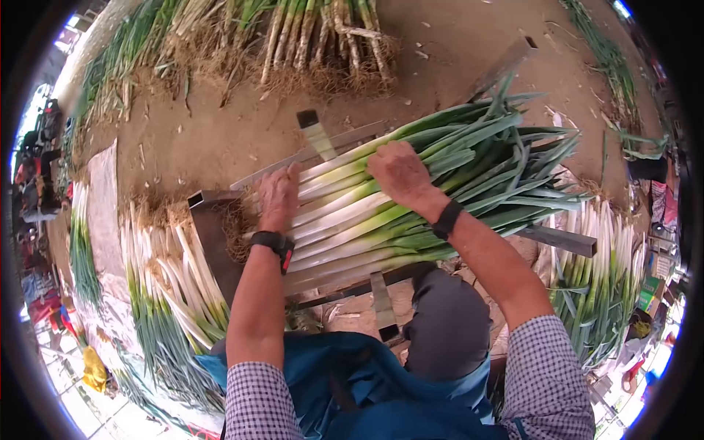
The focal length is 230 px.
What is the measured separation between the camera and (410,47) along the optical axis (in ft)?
2.025

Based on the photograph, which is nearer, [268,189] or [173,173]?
[268,189]

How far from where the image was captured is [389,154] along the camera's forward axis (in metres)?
0.373

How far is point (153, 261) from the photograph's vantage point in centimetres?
60.2

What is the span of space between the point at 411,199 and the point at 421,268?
20.1 centimetres

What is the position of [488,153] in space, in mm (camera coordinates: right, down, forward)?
(279, -134, 382)

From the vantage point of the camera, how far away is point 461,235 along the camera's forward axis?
0.311 meters

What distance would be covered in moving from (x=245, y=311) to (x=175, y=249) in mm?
628

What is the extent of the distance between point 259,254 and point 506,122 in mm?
521

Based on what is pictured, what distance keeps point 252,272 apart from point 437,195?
317 millimetres

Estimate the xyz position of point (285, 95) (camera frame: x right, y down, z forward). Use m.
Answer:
(-0.219, -0.410, 0.647)

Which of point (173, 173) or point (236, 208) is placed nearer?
point (236, 208)

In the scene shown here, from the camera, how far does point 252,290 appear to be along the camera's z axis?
0.938 ft

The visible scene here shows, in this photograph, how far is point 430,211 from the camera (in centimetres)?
34.5

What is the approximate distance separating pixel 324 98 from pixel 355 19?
0.383m

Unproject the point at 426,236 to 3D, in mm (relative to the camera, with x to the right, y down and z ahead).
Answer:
(144, 34, 413)

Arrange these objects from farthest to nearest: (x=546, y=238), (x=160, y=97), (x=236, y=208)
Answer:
(x=160, y=97)
(x=236, y=208)
(x=546, y=238)

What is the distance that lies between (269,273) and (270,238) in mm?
65

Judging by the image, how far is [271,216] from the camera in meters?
0.384

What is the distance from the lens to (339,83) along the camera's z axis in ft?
2.033

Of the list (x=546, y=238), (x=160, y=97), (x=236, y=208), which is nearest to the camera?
(x=546, y=238)

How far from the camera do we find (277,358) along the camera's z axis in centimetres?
24.5
